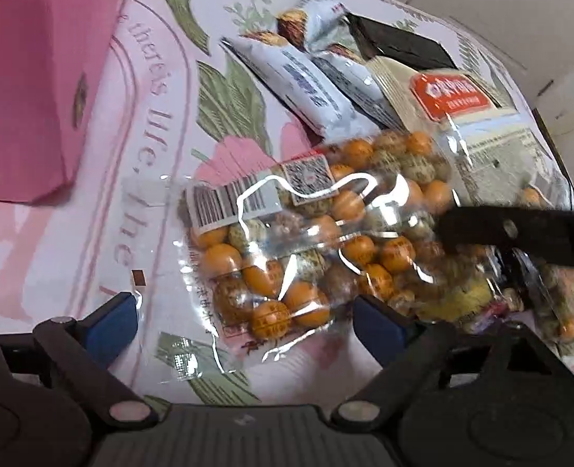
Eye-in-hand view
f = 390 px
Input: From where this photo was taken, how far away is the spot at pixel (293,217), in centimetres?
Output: ~16.8 centimetres
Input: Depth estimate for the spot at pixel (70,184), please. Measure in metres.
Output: ~0.161 metres
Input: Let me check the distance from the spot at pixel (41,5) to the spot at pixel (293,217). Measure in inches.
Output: ~4.9 inches
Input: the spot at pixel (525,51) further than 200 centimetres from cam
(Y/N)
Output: N
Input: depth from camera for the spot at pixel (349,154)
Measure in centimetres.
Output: ~18.3 centimetres
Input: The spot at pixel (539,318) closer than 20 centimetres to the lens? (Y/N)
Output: N
